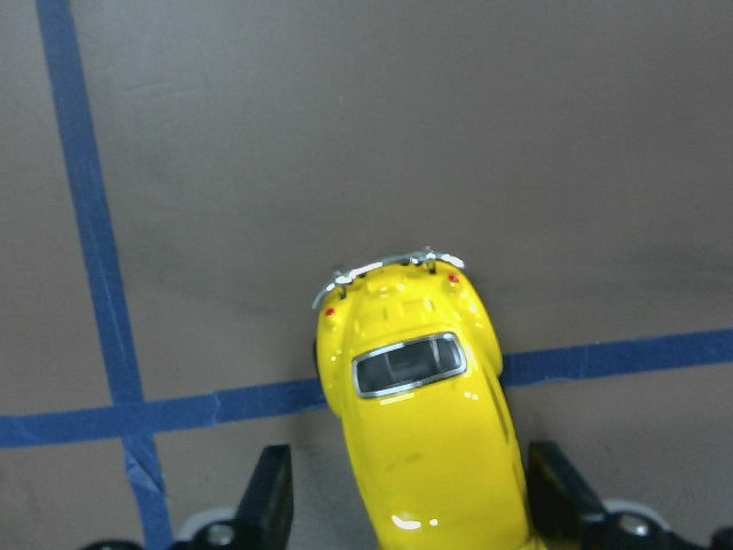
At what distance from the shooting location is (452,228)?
5.90 inches

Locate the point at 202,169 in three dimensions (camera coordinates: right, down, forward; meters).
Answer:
(-0.049, -0.029, 0.151)

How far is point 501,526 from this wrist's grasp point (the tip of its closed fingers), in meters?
0.041

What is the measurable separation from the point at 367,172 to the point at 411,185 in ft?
0.043

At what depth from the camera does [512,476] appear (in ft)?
0.410

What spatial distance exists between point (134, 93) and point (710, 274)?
170 mm

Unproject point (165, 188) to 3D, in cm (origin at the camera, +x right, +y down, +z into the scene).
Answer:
(-6.0, -2.4, 15.2)

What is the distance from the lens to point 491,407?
0.408 feet

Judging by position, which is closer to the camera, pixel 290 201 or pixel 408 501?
pixel 408 501

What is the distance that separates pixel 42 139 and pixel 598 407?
17.8 cm

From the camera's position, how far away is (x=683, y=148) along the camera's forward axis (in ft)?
0.475

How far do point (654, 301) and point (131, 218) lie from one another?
0.152 m

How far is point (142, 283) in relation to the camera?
0.509 feet

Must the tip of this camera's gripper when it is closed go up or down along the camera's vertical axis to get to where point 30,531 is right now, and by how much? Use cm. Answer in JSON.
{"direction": "down", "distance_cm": 2.2}

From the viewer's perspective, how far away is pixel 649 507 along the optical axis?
0.516 ft

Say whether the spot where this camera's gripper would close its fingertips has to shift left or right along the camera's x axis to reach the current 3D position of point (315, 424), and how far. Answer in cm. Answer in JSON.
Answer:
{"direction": "left", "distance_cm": 2.8}

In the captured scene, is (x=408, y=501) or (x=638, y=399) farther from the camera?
(x=638, y=399)

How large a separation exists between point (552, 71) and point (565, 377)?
0.282 ft

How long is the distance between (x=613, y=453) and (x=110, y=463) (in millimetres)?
152

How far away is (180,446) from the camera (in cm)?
16.1

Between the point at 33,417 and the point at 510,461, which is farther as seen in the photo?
the point at 33,417

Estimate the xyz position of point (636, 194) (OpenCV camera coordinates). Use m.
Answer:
(0.073, -0.021, 0.147)

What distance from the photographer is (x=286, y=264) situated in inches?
6.02

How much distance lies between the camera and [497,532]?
123 millimetres

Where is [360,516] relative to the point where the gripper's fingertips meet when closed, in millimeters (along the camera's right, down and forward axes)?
(-15, 14, 1)
